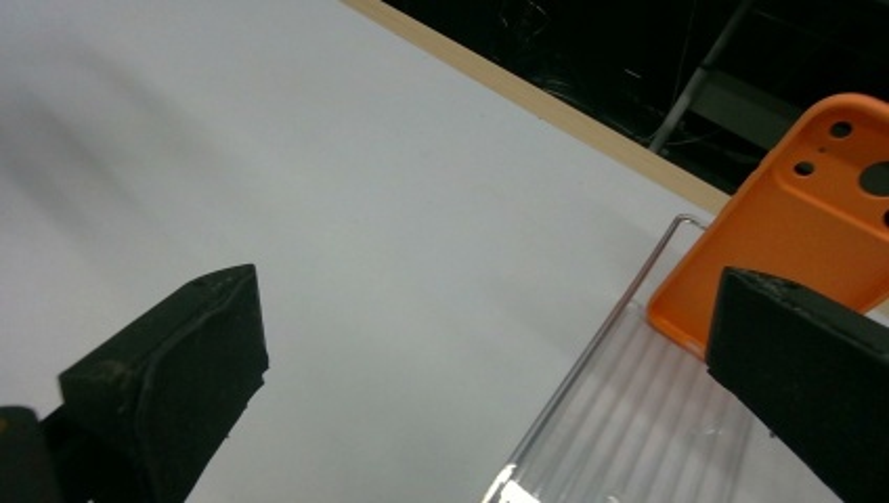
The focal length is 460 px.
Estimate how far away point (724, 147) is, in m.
1.70
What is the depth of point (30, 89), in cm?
32.0
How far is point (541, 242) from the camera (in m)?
0.32
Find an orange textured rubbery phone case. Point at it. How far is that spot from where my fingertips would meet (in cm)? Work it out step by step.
Where the fingertips would meet: at (479, 285), depth ~ 11.2 cm
Orange textured rubbery phone case: at (797, 229), depth ~ 21.5 cm
Forward = object depth - fingertip depth = 21.5 - 11.2 = 10.3 cm
Right of the fingertips ~ 16.0 cm
Down from the fingertips ~ -1.9 cm
Distance = sqrt(forward**2 + right**2 + down**2) = sqrt(10.3**2 + 16.0**2 + (-1.9)**2) = 19.1 cm
